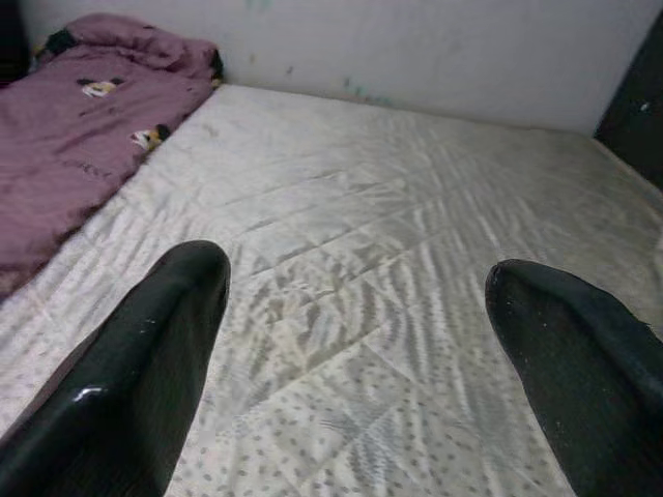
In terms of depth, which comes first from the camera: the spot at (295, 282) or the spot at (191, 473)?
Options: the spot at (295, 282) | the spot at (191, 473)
the spot at (191, 473)

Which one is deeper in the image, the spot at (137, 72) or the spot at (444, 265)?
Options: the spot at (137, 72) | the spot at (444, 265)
the spot at (137, 72)

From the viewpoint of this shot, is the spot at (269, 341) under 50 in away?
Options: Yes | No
Yes

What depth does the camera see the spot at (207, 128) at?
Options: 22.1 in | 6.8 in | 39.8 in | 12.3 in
39.8 in

